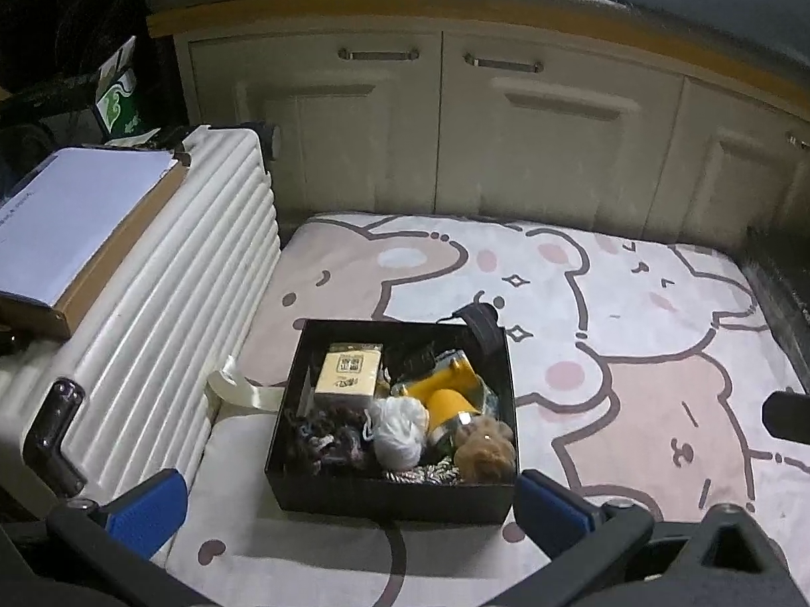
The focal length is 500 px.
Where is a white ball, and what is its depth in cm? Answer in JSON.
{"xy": [398, 429], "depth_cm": 37.6}
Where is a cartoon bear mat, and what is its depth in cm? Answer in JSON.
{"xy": [650, 406], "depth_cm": 45.2}
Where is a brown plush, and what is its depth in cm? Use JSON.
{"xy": [486, 444], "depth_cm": 35.9}
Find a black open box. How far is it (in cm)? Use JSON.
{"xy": [385, 499], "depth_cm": 36.7}
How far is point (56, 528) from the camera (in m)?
0.08
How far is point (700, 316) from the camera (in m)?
0.55
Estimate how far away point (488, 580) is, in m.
0.35
